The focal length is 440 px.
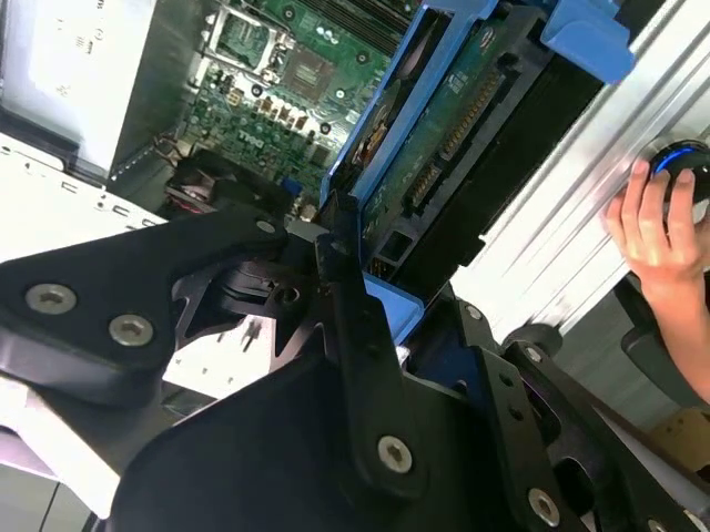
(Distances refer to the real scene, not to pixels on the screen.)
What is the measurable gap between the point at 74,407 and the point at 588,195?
53.7 cm

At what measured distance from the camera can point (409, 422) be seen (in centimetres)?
7.0

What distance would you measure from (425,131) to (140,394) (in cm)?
10.0

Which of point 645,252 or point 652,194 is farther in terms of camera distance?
point 645,252

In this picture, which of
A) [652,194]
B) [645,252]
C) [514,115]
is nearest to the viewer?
[514,115]

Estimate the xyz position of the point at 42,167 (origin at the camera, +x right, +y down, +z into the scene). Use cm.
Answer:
(-21.7, -6.7, 30.5)

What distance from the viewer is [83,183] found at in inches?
12.24

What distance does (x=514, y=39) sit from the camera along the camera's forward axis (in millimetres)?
100

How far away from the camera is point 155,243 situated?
8.5 centimetres

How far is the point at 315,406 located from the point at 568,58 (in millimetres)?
91

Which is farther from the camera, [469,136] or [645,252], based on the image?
[645,252]

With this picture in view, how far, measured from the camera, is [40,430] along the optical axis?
0.207 ft

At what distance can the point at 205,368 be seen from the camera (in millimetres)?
649

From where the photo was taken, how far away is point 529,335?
0.591 meters

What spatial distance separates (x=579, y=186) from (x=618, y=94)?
99 mm

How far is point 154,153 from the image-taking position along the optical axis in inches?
15.20

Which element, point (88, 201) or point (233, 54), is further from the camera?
point (233, 54)

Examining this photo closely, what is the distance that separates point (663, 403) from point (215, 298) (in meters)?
2.391

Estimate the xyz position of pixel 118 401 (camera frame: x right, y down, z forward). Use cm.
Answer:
(-3.4, 2.0, 6.4)

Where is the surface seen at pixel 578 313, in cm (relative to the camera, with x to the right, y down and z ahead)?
(29.9, 6.5, 58.1)

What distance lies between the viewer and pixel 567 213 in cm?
50.6

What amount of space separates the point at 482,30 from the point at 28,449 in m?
0.135

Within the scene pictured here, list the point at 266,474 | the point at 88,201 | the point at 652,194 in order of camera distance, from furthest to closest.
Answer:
the point at 652,194 → the point at 88,201 → the point at 266,474
